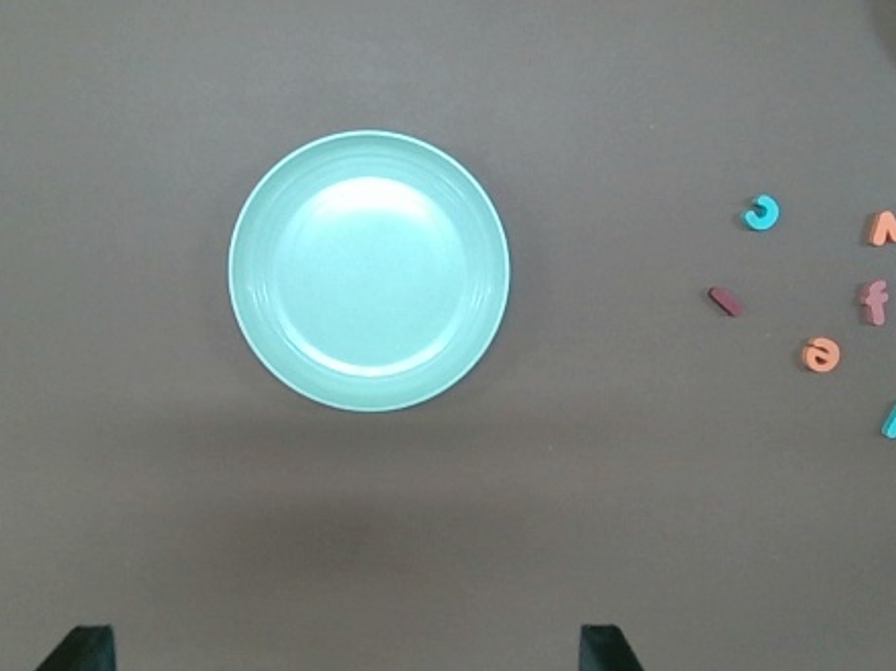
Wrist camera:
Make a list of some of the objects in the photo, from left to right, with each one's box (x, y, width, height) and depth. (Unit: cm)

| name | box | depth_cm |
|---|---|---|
| mint green plate | [229, 132, 280, 280] | 57.2 |
| blue letter | [744, 195, 36, 36] | 57.6 |
| orange letter | [801, 337, 40, 36] | 59.1 |

